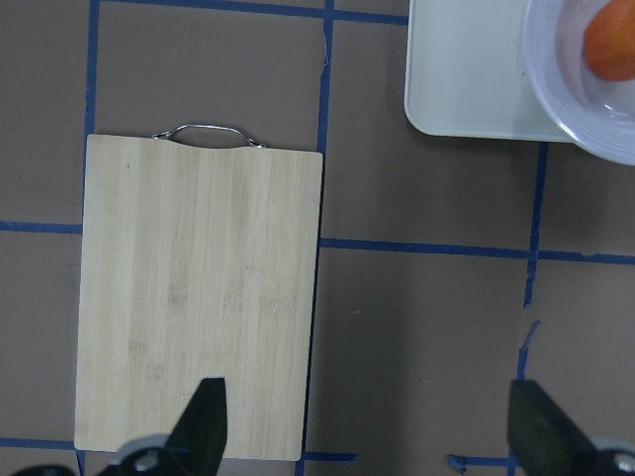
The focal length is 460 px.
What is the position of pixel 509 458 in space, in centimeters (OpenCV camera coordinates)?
(21.7, 24.9, 51.9)

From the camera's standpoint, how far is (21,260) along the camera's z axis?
19.30 inches

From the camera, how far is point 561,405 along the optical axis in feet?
1.690

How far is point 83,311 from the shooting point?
486 mm

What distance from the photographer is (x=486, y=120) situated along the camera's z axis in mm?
487

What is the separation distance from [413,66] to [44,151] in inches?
15.49

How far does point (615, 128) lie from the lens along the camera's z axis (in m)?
0.442

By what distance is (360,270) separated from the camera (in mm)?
499

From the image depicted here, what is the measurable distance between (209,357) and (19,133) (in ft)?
1.001

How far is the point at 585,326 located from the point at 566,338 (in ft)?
0.082

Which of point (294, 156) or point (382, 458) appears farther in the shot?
point (382, 458)

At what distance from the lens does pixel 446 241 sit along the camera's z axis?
19.60 inches

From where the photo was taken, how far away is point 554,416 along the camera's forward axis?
121 millimetres

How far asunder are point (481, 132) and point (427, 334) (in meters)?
0.224

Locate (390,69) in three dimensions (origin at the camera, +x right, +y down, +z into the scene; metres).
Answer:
(0.077, -0.177, 0.485)

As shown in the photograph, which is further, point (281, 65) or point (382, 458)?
point (382, 458)

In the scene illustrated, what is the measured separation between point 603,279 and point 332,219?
0.305 metres

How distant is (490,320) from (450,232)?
108 mm

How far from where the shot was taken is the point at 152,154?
0.478 m

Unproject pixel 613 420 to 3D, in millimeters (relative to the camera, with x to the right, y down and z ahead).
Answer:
(336, 207, 519)
